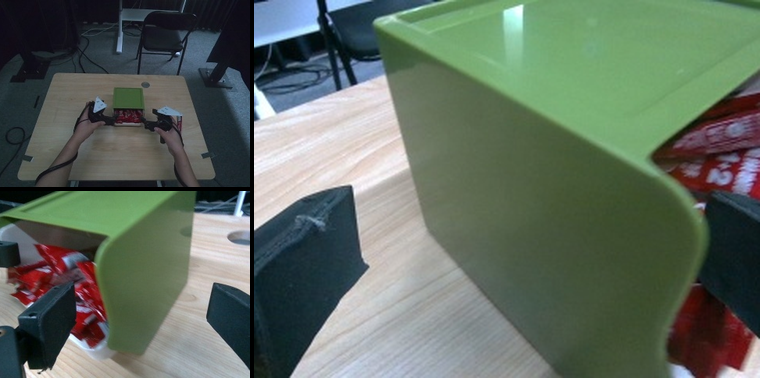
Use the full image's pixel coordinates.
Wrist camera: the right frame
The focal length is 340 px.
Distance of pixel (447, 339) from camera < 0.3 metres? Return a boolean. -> true
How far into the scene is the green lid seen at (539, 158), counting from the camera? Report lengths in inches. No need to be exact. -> about 4 inches
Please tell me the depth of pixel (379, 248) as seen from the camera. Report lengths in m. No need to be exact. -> about 0.21 metres
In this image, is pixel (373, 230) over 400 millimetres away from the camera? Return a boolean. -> false
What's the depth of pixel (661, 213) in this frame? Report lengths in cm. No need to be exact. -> about 7 centimetres
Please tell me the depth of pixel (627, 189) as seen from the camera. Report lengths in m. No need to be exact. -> about 0.07 metres
